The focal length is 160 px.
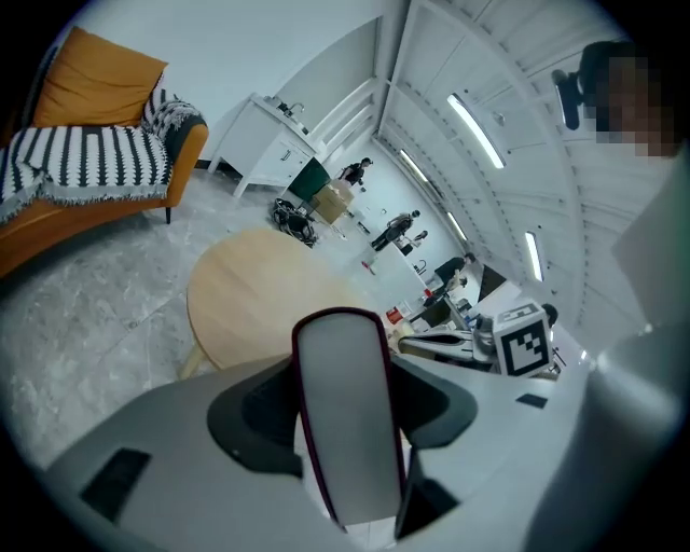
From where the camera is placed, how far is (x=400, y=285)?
280.6cm

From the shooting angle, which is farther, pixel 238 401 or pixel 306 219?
pixel 306 219

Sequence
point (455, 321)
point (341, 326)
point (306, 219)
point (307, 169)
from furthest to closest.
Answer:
point (307, 169)
point (455, 321)
point (306, 219)
point (341, 326)

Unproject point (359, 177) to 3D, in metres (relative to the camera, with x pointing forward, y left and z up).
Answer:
(4.140, -0.472, 2.770)

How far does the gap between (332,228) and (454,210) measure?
413.8cm

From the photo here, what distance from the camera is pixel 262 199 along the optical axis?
1.608m

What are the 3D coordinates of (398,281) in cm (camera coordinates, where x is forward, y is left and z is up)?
(277.9, -98.0, -10.4)

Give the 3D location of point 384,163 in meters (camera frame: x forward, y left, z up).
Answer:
(4.500, -1.326, 3.598)

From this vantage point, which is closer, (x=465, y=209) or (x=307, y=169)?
(x=307, y=169)

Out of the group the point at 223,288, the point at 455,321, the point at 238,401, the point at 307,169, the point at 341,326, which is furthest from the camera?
the point at 307,169

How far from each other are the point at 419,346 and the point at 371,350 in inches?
5.61

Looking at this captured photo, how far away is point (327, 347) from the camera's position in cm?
9.7

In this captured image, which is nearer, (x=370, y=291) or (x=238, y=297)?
(x=238, y=297)

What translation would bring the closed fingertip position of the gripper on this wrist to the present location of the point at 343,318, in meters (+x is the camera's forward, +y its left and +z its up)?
(-0.008, 0.008, 0.026)

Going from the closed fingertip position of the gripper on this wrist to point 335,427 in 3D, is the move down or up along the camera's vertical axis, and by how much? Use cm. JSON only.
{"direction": "down", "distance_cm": 3.6}

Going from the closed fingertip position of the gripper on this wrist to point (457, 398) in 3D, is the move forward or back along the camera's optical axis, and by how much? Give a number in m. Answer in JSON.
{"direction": "back", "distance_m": 0.058}

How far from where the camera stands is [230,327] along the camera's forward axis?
0.731 ft

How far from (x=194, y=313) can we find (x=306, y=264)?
1.188ft

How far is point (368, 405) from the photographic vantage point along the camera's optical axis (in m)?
0.081

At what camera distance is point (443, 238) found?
5022mm

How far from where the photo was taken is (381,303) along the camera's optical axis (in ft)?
7.347

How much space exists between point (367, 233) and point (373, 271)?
2.839 m

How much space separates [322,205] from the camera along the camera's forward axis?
111.06 inches

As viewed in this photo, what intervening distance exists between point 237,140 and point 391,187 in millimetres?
4814

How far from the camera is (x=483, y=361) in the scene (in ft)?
0.434

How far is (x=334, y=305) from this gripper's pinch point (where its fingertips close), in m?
0.384

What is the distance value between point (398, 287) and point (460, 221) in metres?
3.797
